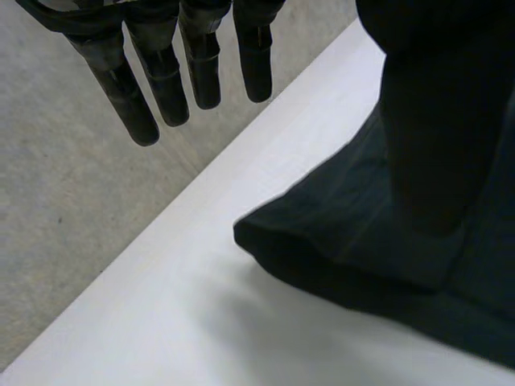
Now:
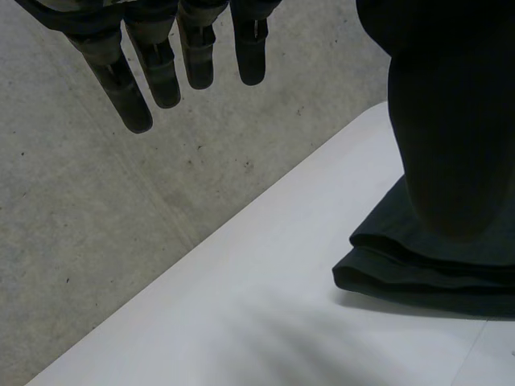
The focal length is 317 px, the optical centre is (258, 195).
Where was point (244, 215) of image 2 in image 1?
[250, 131]
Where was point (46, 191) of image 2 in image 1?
[11, 115]
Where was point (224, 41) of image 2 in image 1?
out of view
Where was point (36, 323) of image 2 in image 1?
[33, 272]
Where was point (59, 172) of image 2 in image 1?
[24, 90]
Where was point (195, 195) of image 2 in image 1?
[192, 113]
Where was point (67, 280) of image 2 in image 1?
[60, 220]
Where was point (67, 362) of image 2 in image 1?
[79, 307]
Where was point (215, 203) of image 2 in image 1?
[215, 123]
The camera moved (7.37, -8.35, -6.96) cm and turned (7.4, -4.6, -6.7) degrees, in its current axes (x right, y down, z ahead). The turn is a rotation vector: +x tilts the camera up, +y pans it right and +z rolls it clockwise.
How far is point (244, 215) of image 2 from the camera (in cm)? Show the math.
In image 1: (250, 131)
Lens distortion: small
Corrected for the turn = (250, 131) rotated by (-7.4, 4.6, 6.7) degrees = (280, 174)
Disparity in y = 174 - 215 = -41 px
Pixels from centre = 174 - 195 = -21 px
Depth = (focal length × move down - pixels from centre × move ahead) / disparity = (317 × (-8.35) - (-21) × (-6.96)) / (-41) = (-2646.95 - 146.16) / (-41) = -2793.11 / (-41) = 68.1 cm
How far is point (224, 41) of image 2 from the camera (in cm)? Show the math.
In image 1: out of view, so can't triangulate
Depth ≈ 70.8 cm
